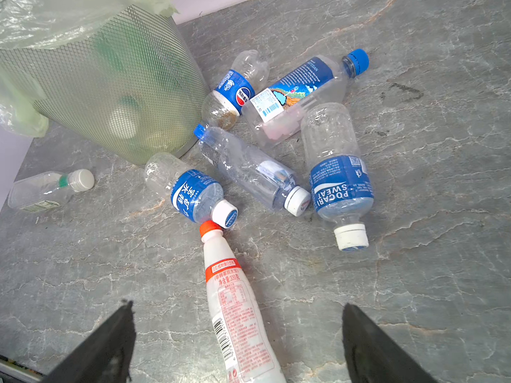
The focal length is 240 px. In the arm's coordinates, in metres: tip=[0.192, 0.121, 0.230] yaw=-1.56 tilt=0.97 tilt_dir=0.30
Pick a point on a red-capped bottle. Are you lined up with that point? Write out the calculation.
Red-capped bottle: pixel (239, 320)
Where the gripper would land if lowered straight down: (308, 308)
Error right in the picture ~ -0.064 m
Error up in the picture ~ -0.009 m
Picture right, in the arm's axes = (cos(yaw), sin(yaw)) = (cos(-1.56), sin(-1.56)) = (0.011, -1.000)
Picture up, in the arm's axes = (-sin(yaw), cos(yaw)) = (1.000, 0.011)
Move = error right * picture right + error up * picture up = -0.064 * (0.011, -1.000) + (-0.009) * (1.000, 0.011) = (-0.010, 0.064) m
Goal = tip + move = (0.192, 0.121) + (-0.010, 0.064) = (0.182, 0.185) m
Distance to move = sqrt((-0.010)**2 + 0.064**2) = 0.065 m
Lined up (within 0.02 m)? 0.065 >= 0.02, so no
